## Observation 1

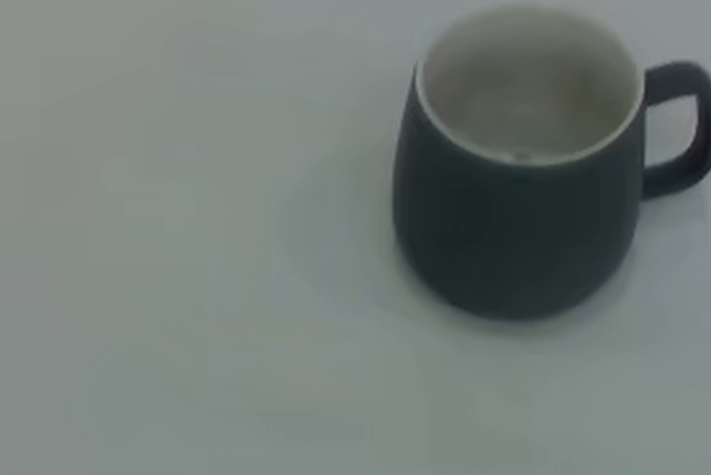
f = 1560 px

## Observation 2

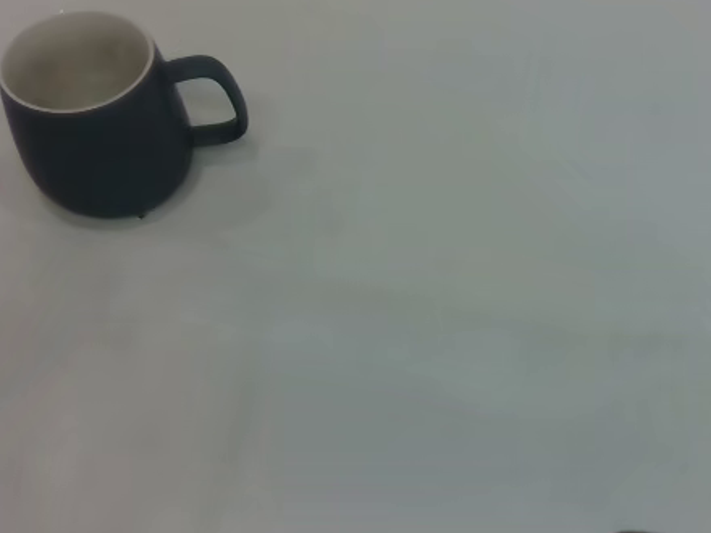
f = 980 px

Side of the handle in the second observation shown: left.
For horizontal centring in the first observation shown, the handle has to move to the left.
